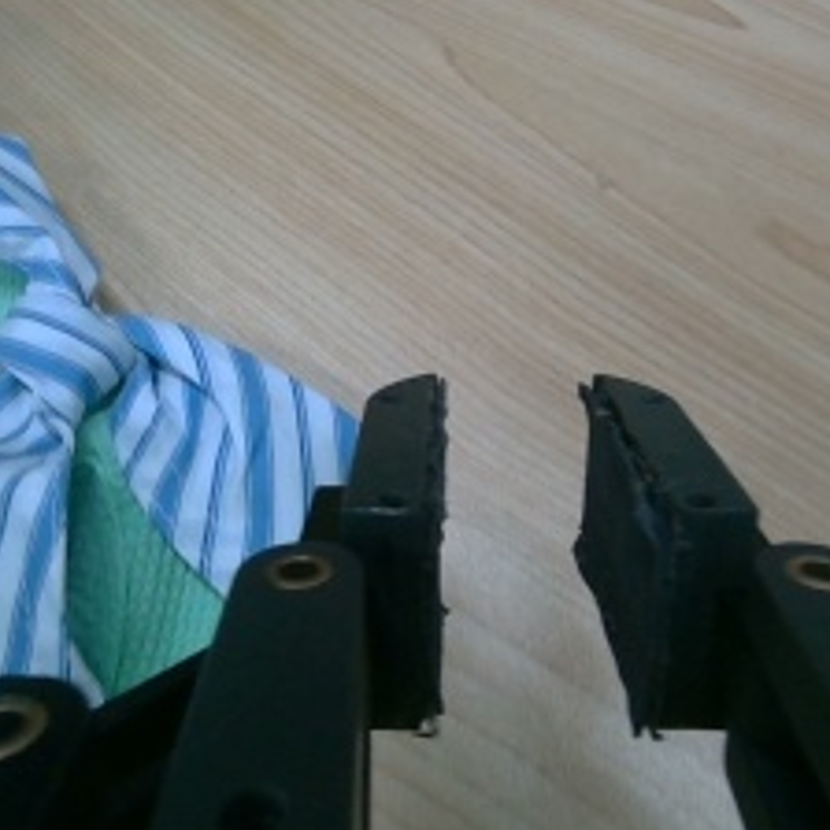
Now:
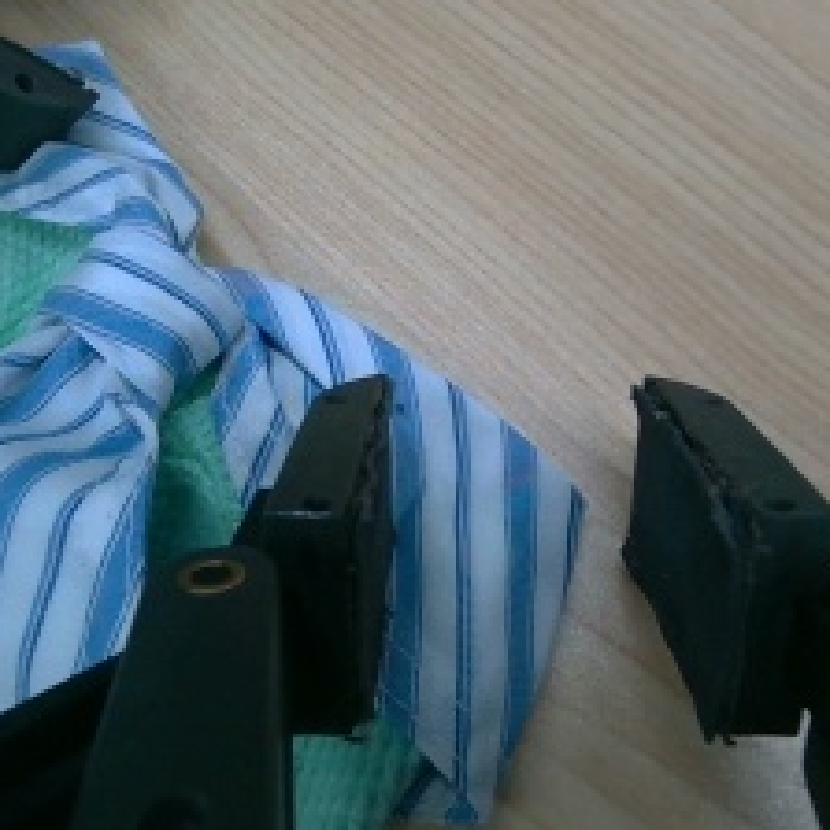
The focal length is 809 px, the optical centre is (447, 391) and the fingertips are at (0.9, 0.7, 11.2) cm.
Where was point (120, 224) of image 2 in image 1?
[38, 286]
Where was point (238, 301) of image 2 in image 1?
[131, 338]
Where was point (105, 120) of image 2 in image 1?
[25, 188]
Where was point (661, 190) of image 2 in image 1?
[451, 245]
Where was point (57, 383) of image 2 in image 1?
out of view
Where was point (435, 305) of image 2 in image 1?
[280, 341]
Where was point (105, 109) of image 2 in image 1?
[24, 180]
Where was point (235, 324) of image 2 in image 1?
[129, 357]
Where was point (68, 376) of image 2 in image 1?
[4, 402]
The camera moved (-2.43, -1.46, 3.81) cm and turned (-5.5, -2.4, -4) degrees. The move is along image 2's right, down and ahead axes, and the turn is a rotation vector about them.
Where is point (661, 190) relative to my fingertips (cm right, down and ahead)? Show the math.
Match in image 1: (451, 245)
Lens distortion: small
Without the rotation = (451, 245) rotated by (5.5, 2.4, 4) degrees = (499, 165)
Parallax in x = 499 − 661 = -162 px
Pixels from centre = 499 − 447 = 52 px
Depth = (focal length × move right − pixels from centre × move ahead) ÷ parallax = (809 × (-2.43) − 52 × 3.81) ÷ (-162) = (-1965.87 − 198.12) ÷ (-162) = -2163.99 ÷ (-162) = 13.4 cm
Right of the camera = (x − centre x) × depth ÷ focal length = (661 − 447) × 13.4 ÷ 809 = 3.5 cm
Down from the camera = (y − centre y) × depth ÷ focal length = (190 − 391) × 13.4 ÷ 809 = -3.3 cm
Offset = (right, down, depth) − fingertips = (3.5, -3.3, 13.4) − (0.9, 0.7, 11.2) = (2.6, -4.0, 2.2) cm
Would closing now pinch that exact spot? no
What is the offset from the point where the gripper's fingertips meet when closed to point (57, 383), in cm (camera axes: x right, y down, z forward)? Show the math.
Match in image 1: out of view, so can't triangulate
Estimated depth ≈ 11.3 cm
Right of the camera = (x − centre x) × depth ÷ focal length = (57 − 447) × 11.3 ÷ 809 = -5.4 cm
Down from the camera = (y − centre y) × depth ÷ focal length = (383 − 391) × 11.3 ÷ 809 = -0.1 cm
Offset = (right, down, depth) − fingertips = (-5.4, -0.1, 11.3) − (0.9, 0.7, 11.2) = (-6.3, -0.8, 0.1) cm
Would closing now pinch that exact spot? no
